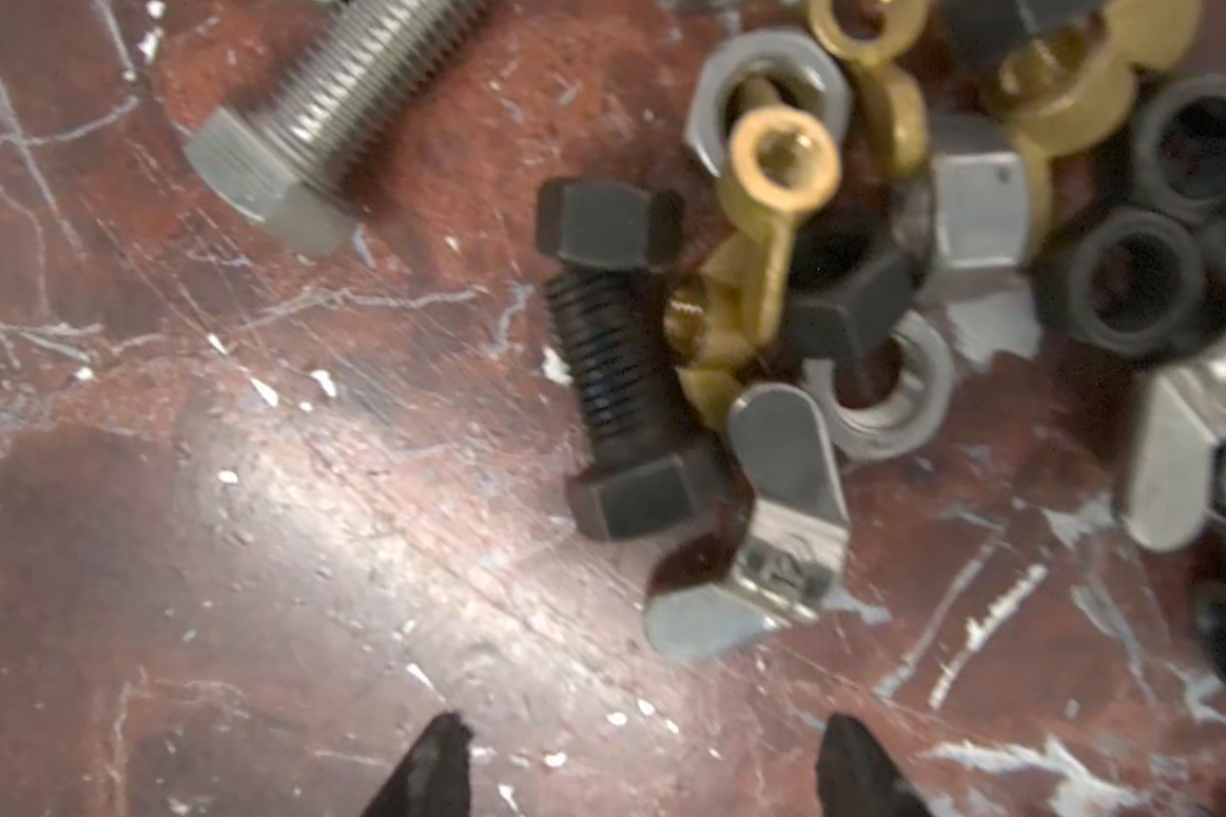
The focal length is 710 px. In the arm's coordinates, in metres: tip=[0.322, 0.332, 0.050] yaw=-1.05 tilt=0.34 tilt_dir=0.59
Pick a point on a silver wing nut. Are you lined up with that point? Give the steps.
Silver wing nut: pixel (779, 514)
Spot straight below the gripper: (652, 613)
Offset right in the picture: about 0.021 m
Offset up in the picture: about 0.021 m
Picture right, in the arm's axes = (cos(yaw), sin(yaw)) = (cos(-1.05), sin(-1.05)) = (0.498, -0.867)
Picture up, in the arm's axes = (-sin(yaw), cos(yaw)) = (0.867, 0.498)
Move = offset right * picture right + offset up * picture up = 0.021 * (0.498, -0.867) + 0.021 * (0.867, 0.498) = (0.029, -0.008) m
Goal = tip + move = (0.322, 0.332) + (0.029, -0.008) = (0.351, 0.324) m
Distance to move = sqrt(0.029^2 + (-0.008)^2) = 0.030 m
Lined up (within 0.02 m)? 0.030 >= 0.02, so no
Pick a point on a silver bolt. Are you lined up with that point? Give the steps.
Silver bolt: pixel (350, 76)
Spot straight below the gripper: (652, 613)
Offset right in the picture: about -0.045 m
Offset up in the picture: about 0.085 m
Picture right, in the arm's axes = (cos(yaw), sin(yaw)) = (cos(-1.05), sin(-1.05)) = (0.498, -0.867)
Picture up, in the arm's axes = (-sin(yaw), cos(yaw)) = (0.867, 0.498)
Move = offset right * picture right + offset up * picture up = -0.045 * (0.498, -0.867) + 0.085 * (0.867, 0.498) = (0.051, 0.081) m
Goal = tip + move = (0.322, 0.332) + (0.051, 0.081) = (0.373, 0.413) m
Distance to move = sqrt(0.051^2 + 0.081^2) = 0.096 m
Lined up (within 0.02 m)? 0.096 >= 0.02, so no
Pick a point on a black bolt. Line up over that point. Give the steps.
Black bolt: pixel (625, 384)
Spot straight below the gripper: (652, 613)
Offset right in the picture: about -0.004 m
Offset up in the picture: about 0.041 m
Picture right, in the arm's axes = (cos(yaw), sin(yaw)) = (cos(-1.05), sin(-1.05)) = (0.498, -0.867)
Picture up, in the arm's axes = (-sin(yaw), cos(yaw)) = (0.867, 0.498)
Move = offset right * picture right + offset up * picture up = -0.004 * (0.498, -0.867) + 0.041 * (0.867, 0.498) = (0.034, 0.024) m
Goal = tip + move = (0.322, 0.332) + (0.034, 0.024) = (0.356, 0.356) m
Distance to move = sqrt(0.034^2 + 0.024^2) = 0.042 m
Already lined up (within 0.02 m)? 0.042 >= 0.02, so no
